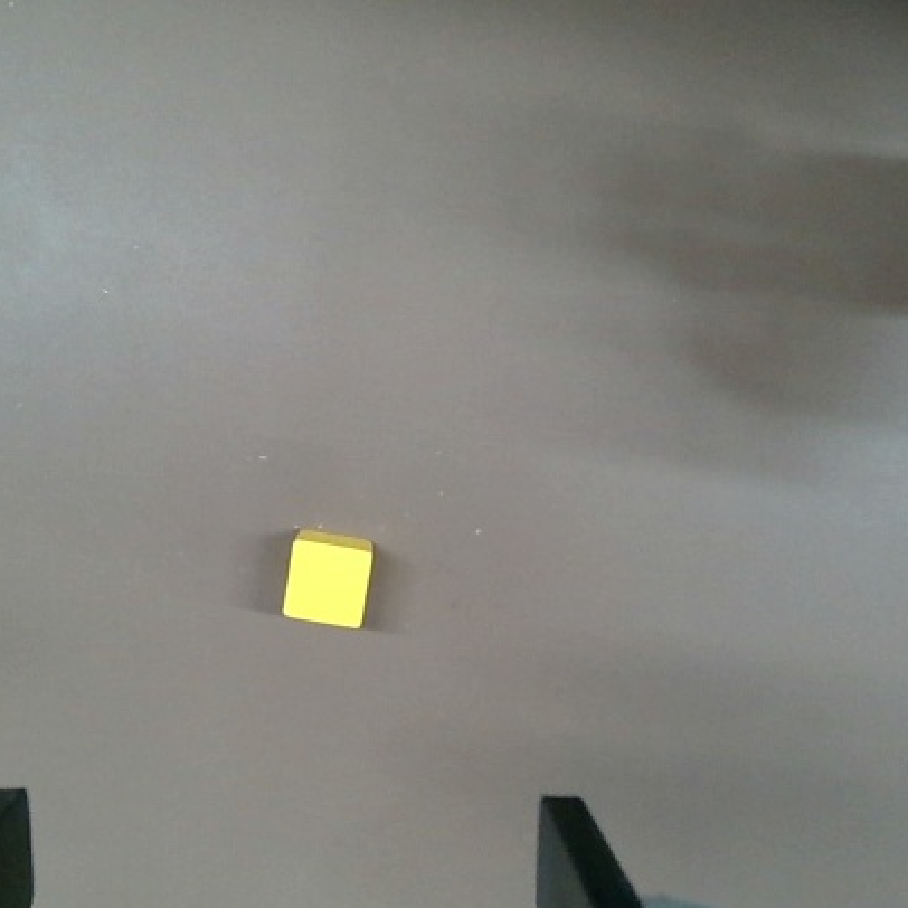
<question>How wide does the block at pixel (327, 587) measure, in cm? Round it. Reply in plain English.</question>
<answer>The span of the block at pixel (327, 587) from edge to edge is 5 centimeters.</answer>
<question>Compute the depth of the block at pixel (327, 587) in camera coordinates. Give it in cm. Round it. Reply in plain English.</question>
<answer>The range from the camera to the block at pixel (327, 587) is 54 centimeters.</answer>
